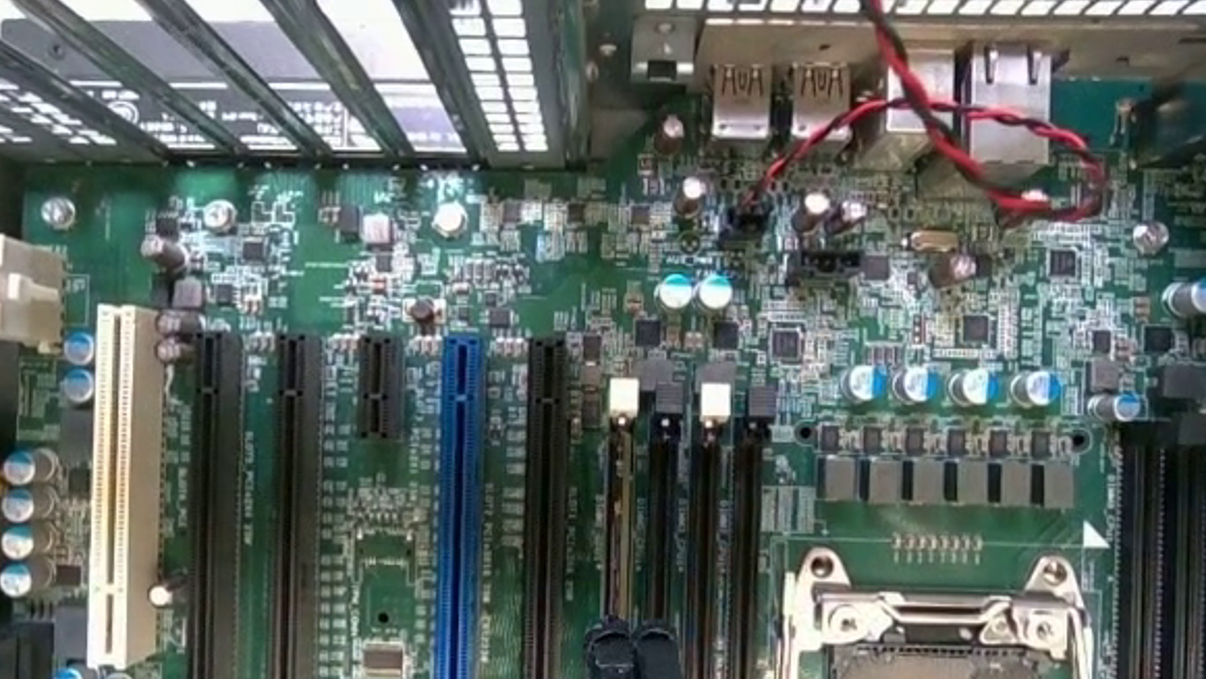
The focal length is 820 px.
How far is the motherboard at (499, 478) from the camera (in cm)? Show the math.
Actual size ≈ 27.1 cm
Endpoints: (11, 509), (1117, 441)
Apparent size = √((1117 - 11)² + (509 - 441)²) = 1108 px
Distance = focal length · actual size / apparent size = 820 · 27.1 / 1108 = 20.1 cm
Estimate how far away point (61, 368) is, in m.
0.206
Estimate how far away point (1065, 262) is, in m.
0.197
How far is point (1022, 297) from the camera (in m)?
0.198
